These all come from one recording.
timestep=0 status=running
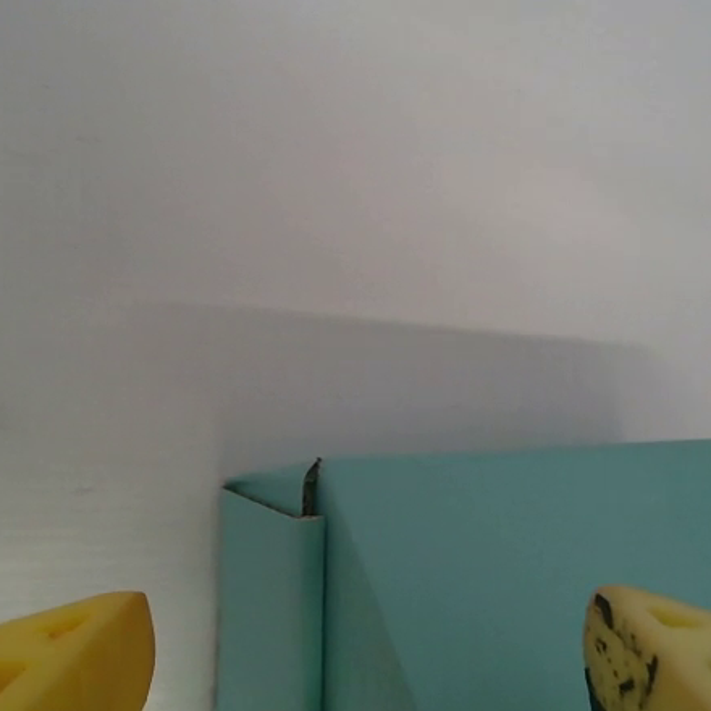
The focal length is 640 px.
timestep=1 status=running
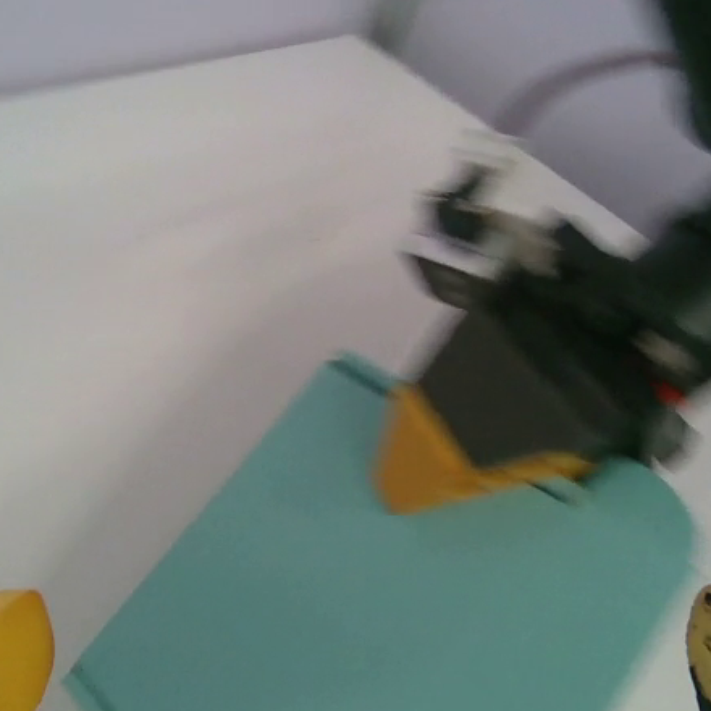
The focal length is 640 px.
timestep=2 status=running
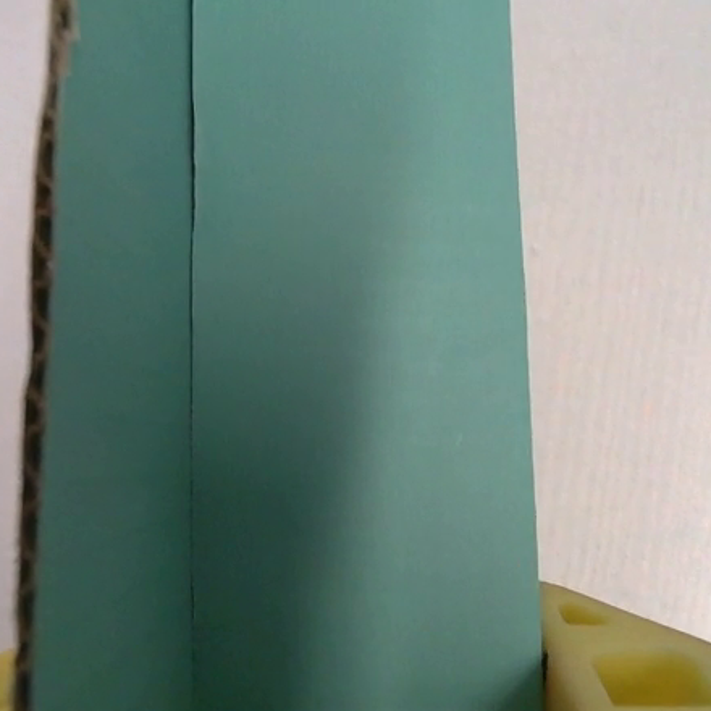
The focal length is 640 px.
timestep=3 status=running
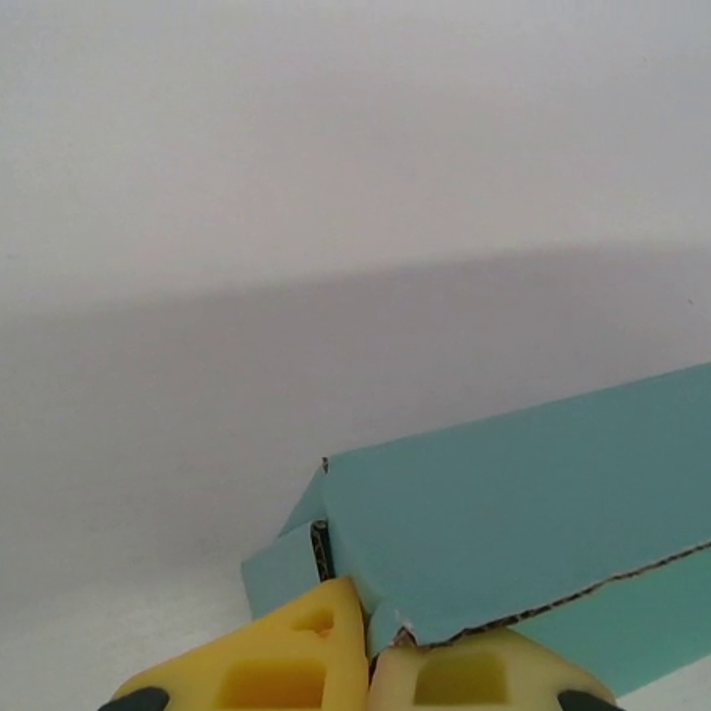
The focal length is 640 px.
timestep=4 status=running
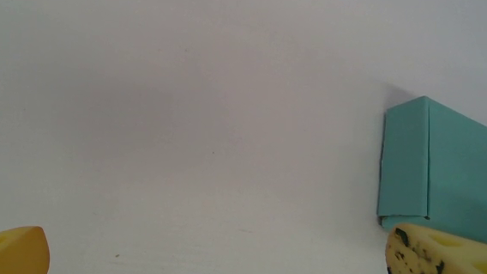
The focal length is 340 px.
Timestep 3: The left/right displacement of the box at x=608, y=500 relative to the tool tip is 37 mm to the right.
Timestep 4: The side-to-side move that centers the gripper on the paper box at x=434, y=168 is 160 mm to the right.
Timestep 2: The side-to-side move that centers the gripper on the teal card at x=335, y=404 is 4 mm to the left.
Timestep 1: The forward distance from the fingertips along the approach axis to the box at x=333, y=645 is 81 mm.
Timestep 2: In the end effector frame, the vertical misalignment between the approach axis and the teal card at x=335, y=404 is 40 mm up.
